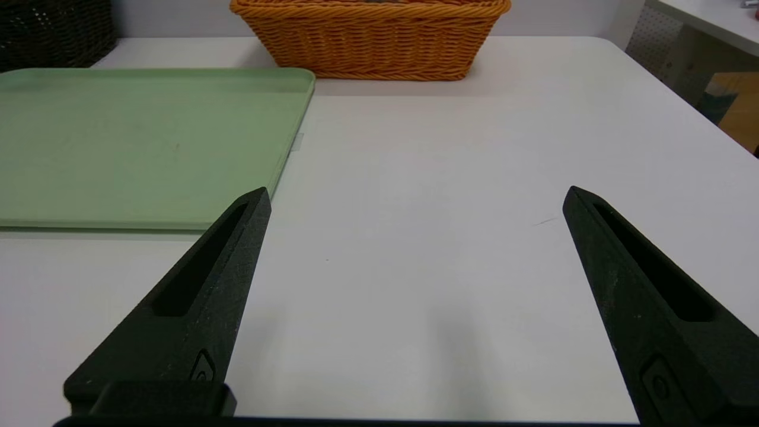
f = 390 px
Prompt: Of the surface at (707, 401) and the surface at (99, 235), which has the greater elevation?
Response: It's the surface at (707, 401).

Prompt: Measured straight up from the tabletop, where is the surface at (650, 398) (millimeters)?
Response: Its height is 108 mm.

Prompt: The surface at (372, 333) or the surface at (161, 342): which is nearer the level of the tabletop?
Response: The surface at (372, 333) is lower.

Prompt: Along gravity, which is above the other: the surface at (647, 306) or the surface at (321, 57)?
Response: It's the surface at (647, 306).

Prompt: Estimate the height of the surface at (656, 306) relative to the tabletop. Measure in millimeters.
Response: Its height is 123 mm.

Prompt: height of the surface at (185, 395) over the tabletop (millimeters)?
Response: It's 129 mm up.

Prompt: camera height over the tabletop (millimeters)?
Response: The camera is at 186 mm.

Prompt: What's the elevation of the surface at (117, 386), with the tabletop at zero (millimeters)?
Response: Its height is 130 mm.

